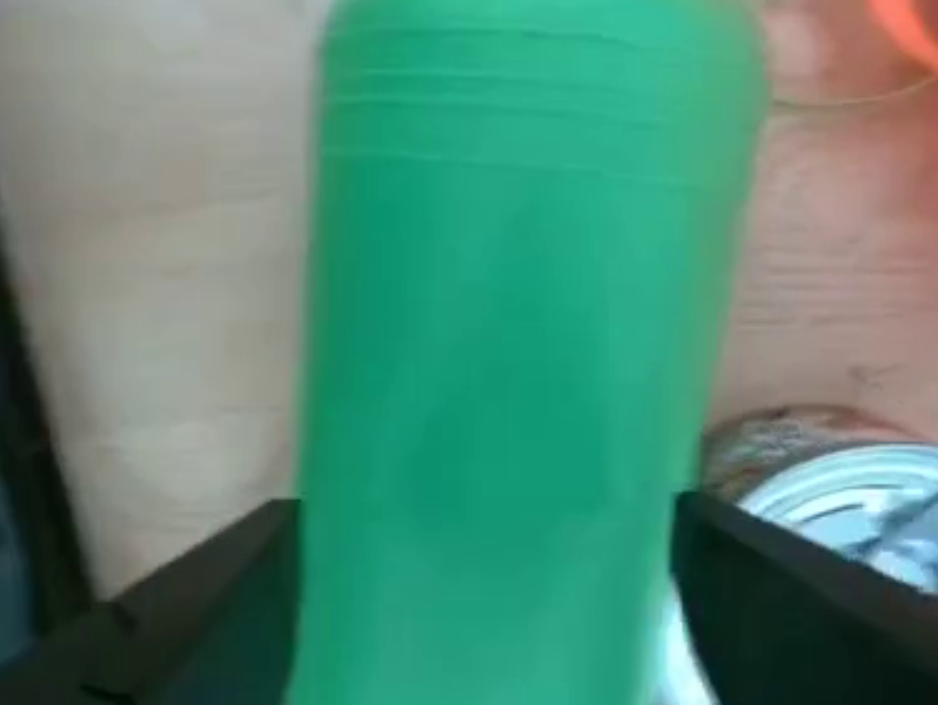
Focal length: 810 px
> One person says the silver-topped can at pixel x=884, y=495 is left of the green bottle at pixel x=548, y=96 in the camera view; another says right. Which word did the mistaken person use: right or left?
Left.
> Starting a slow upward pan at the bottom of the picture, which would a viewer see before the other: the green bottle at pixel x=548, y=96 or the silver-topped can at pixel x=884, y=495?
The silver-topped can.
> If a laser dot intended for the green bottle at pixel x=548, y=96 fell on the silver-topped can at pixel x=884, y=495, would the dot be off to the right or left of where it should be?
Right.
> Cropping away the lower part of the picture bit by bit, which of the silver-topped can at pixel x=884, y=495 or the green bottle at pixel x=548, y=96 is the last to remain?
The green bottle.
